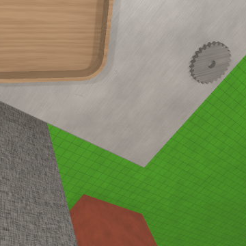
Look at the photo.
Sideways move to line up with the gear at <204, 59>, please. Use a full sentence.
The left/right displacement of the gear at <204, 59> relative to the tool tip is 12.1 cm right.
